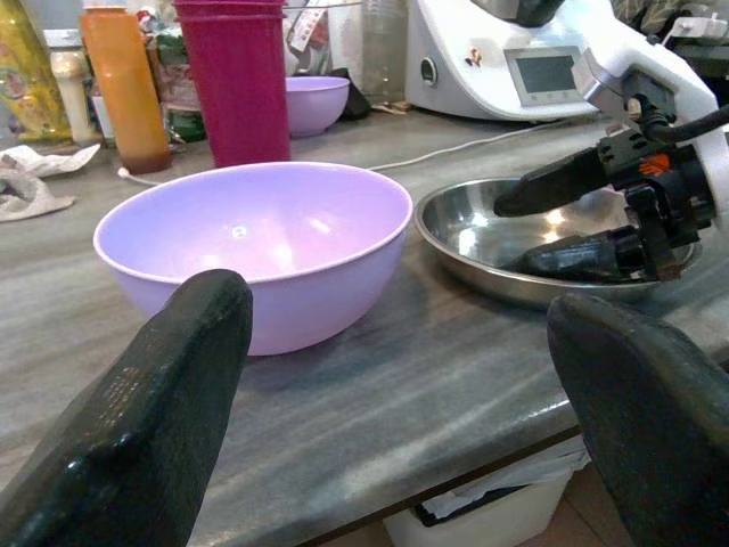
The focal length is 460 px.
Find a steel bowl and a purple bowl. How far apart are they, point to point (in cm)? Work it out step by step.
Steel bowl: at (478, 234), depth: about 30.2 cm
Purple bowl: at (256, 245), depth: about 26.9 cm
Offset in the image plane: about 13.9 cm
Depth offset = 30.2 - 26.9 = 3.3 cm
Straight-line distance = sqrt(offset in the image plane^2 + depth offset^2) = sqrt(13.9^2 + 3.3^2) = 14.3 cm
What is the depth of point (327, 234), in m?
0.270
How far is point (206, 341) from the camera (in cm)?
7.3
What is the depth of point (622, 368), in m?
0.075
